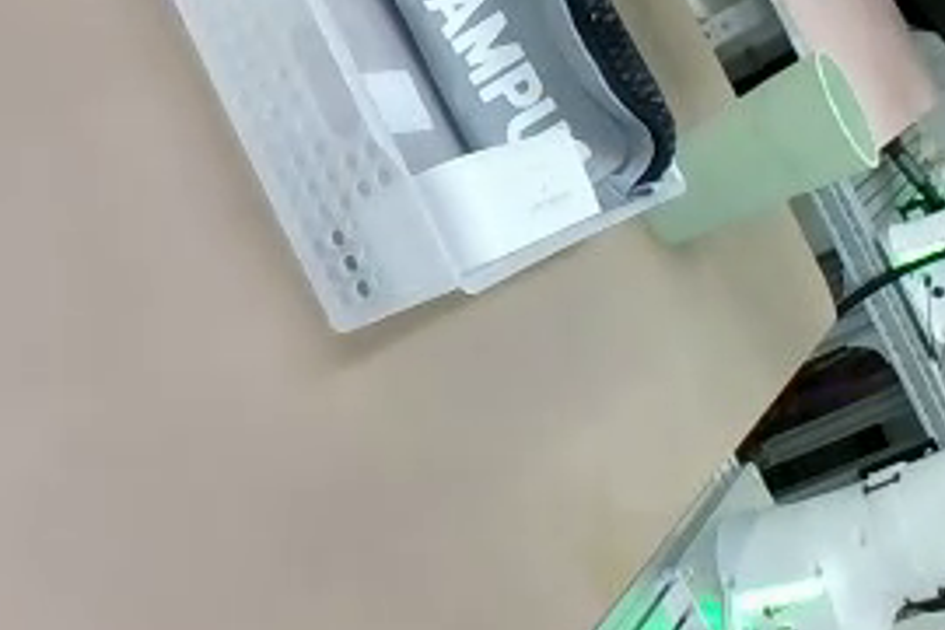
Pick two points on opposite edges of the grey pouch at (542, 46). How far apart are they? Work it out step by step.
Real size ≈ 10.5 cm
Edge pixels: (444, 97), (615, 9)
Size in pixels = √((615 - 444)² + (97 - 9)²) = 192 px
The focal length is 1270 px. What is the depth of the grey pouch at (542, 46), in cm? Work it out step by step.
Depth = focal length · real size / size in pixels = 1270 · 10.5 / 192 = 69.5 cm
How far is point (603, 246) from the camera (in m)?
0.799
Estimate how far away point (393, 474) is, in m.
0.541
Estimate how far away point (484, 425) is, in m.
0.614
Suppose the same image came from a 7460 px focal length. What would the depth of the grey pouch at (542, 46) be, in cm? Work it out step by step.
Depth = focal length · real size / size in pixels = 7460 · 10.5 / 192 = 408.0 cm
